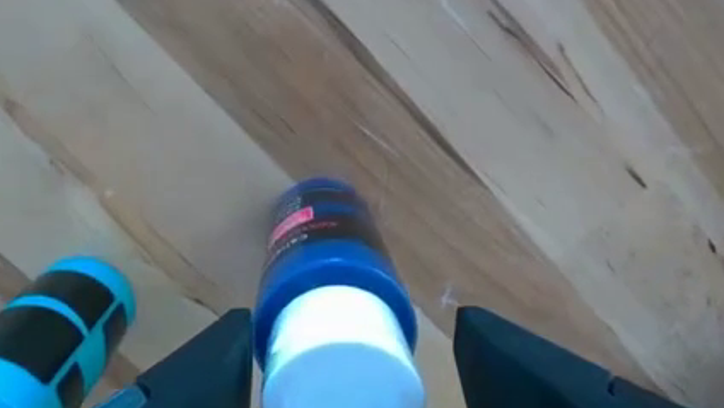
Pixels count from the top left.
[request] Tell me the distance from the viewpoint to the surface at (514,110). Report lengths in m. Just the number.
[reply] 0.176
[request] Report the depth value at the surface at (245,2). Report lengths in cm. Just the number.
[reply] 16.0
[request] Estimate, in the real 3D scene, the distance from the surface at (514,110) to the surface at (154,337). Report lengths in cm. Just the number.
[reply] 14.1
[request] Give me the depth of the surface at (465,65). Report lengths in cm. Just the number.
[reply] 17.1
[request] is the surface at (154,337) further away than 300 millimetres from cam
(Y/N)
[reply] N.
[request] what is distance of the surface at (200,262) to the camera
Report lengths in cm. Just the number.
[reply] 17.9
